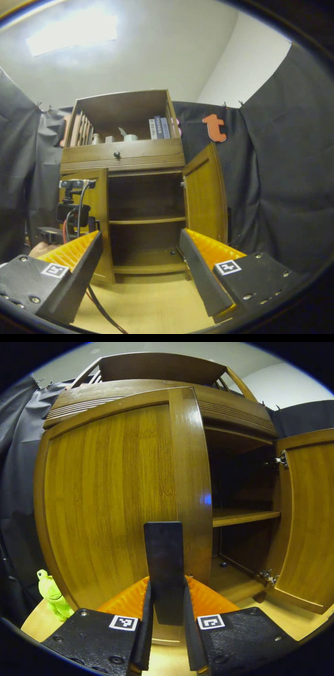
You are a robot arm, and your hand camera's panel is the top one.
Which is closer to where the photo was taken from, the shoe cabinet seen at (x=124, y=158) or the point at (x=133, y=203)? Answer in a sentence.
When the shoe cabinet seen at (x=124, y=158) and the point at (x=133, y=203) are compared by distance to the camera, the closer is the shoe cabinet seen at (x=124, y=158).
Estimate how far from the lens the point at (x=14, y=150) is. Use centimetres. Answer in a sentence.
Relative to the camera, the point at (x=14, y=150) sits at a depth of 54.9 centimetres.
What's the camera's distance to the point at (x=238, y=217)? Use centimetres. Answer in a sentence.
Relative to the camera, the point at (x=238, y=217) sits at a depth of 92.8 centimetres.
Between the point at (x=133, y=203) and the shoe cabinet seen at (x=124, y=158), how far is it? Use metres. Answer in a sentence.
Taking depth into account, the shoe cabinet seen at (x=124, y=158) and the point at (x=133, y=203) are 0.420 metres apart.
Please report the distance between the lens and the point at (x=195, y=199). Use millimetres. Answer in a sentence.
The distance from the camera to the point at (x=195, y=199) is 491 millimetres.
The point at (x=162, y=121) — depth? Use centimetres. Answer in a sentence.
Seen from the camera, the point at (x=162, y=121) lies at a depth of 95.9 centimetres.
